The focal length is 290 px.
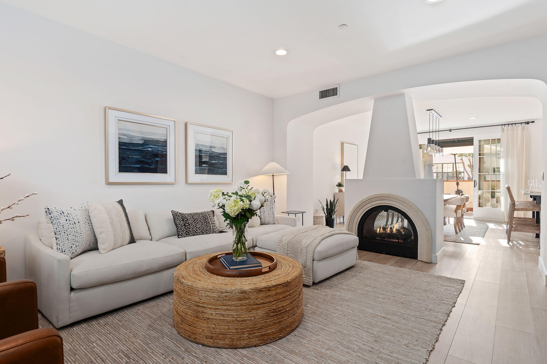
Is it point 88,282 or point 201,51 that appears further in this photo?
point 201,51

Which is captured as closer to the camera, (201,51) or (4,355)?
(4,355)

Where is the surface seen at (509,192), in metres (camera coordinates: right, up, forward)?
(4.16, -0.18, 5.05)

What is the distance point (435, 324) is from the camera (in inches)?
82.0

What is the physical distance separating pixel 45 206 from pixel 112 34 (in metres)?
1.85

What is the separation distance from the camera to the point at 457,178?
946cm

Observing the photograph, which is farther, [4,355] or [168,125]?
[168,125]

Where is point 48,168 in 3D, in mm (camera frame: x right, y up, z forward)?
(-2122, 131, 2705)

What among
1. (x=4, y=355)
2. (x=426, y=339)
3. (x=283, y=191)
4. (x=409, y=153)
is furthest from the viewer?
(x=283, y=191)

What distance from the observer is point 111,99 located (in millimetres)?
3133

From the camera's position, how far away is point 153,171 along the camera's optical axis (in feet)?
11.4

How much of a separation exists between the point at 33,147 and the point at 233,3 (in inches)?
87.6

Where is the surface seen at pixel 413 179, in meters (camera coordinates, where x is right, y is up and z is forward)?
(1.89, 0.04, 3.87)

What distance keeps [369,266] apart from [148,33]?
3.58 metres

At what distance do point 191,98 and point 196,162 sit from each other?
0.88 m

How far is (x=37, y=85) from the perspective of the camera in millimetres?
2648

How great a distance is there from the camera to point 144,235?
3.05 metres

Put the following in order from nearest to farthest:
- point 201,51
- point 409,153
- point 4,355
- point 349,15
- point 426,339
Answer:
point 4,355 < point 426,339 < point 349,15 < point 201,51 < point 409,153

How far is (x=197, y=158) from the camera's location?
3.99 metres

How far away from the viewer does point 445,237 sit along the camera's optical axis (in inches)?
211

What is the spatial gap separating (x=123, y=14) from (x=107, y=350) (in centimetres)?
273

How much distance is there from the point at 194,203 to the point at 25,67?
2.24 metres

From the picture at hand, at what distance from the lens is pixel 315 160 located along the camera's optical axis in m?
6.38
